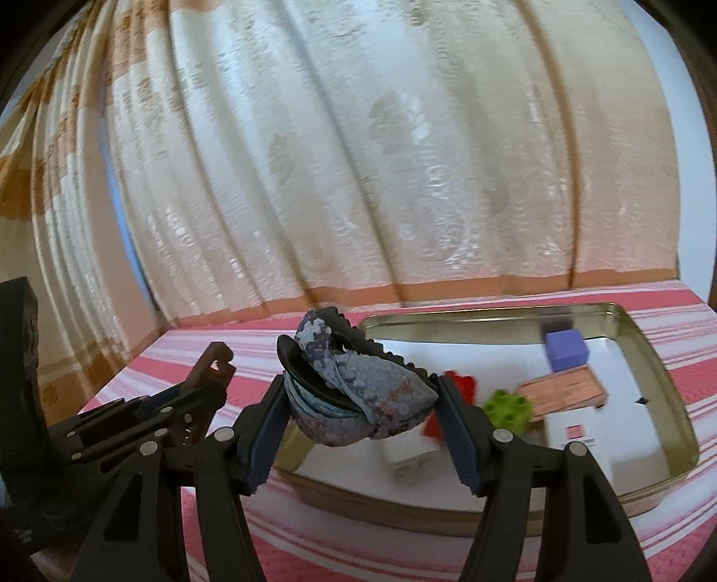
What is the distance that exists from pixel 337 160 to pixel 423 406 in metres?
0.33

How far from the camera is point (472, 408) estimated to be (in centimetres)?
9.1

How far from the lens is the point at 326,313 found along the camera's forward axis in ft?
0.43

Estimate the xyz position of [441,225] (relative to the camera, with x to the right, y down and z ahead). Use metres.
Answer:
(0.105, -0.109, 0.342)

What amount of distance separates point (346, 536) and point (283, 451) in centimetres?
7.6

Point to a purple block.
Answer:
(566, 349)

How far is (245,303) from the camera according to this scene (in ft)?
1.66

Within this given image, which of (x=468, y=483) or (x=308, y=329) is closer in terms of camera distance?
(x=468, y=483)

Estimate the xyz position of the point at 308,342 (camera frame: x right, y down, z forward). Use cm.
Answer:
(-2.2, 1.4, 11.4)

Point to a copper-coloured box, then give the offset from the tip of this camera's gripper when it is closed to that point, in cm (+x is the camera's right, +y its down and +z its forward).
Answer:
(560, 390), offset (15.6, 2.9, 4.0)

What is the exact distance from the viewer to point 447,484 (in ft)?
0.50

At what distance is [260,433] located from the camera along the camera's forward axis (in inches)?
3.04

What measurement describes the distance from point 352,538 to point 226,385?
0.450 feet

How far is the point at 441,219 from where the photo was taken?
33.7cm

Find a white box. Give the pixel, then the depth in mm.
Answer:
(578, 434), 121 mm

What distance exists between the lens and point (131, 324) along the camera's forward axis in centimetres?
52.7

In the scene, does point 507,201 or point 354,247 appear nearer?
point 507,201

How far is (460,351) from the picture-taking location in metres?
0.28

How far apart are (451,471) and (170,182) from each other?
627 millimetres

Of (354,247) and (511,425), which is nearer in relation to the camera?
(511,425)

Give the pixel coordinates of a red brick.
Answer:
(462, 385)

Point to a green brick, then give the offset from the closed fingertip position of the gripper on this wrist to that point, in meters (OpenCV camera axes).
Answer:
(511,408), offset (0.096, 0.029, 0.022)
